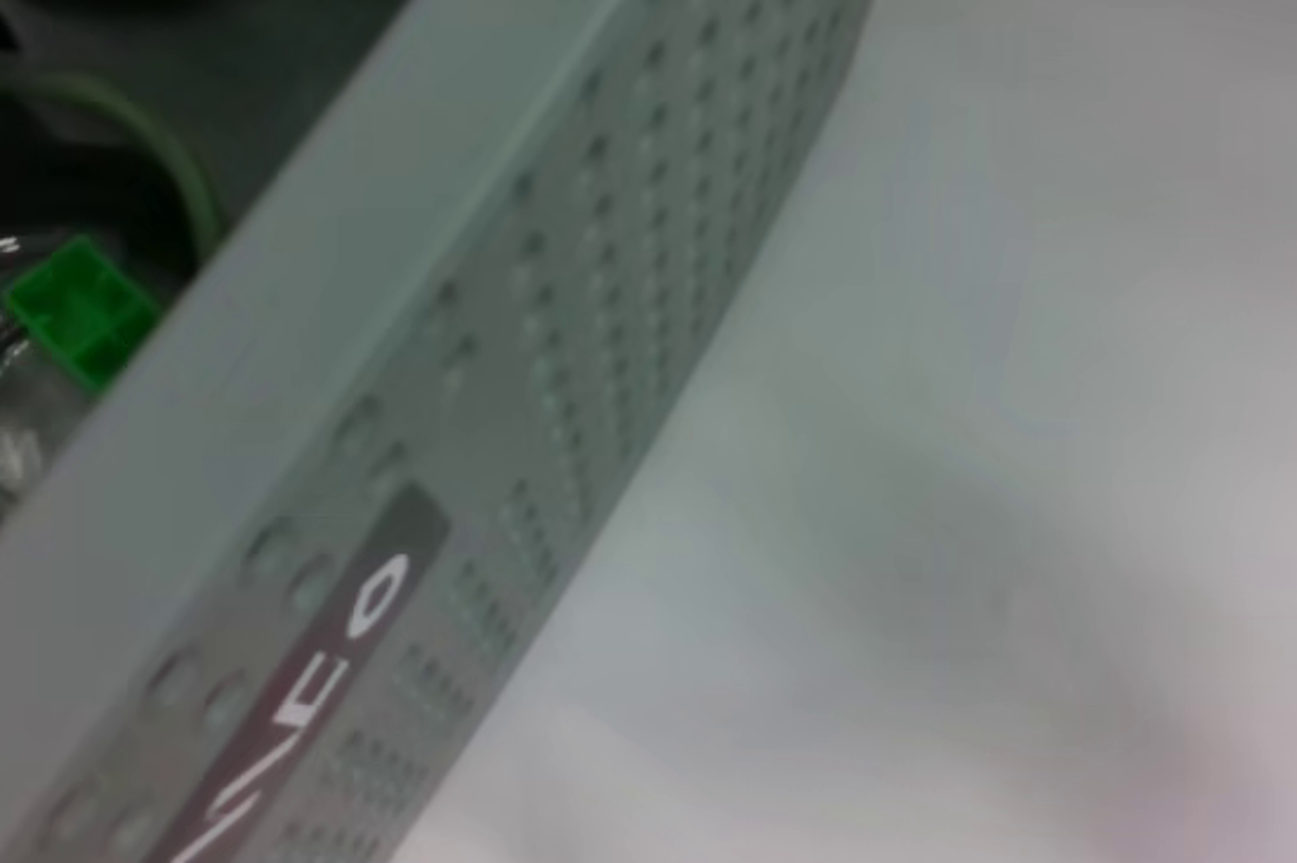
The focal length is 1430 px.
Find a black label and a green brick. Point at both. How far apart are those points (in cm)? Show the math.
Black label: pixel (274, 729), depth: about 11.3 cm
Green brick: pixel (81, 307), depth: about 22.2 cm
Gap across the image: about 6.4 cm
Depth gap = 22.2 - 11.3 = 10.9 cm
Total distance = sqrt(gap across the image^2 + depth gap^2) = sqrt(6.4^2 + 10.9^2) = 12.6 cm
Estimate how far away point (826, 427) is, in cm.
23.0
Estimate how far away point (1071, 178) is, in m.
0.24
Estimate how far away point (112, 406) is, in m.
0.07
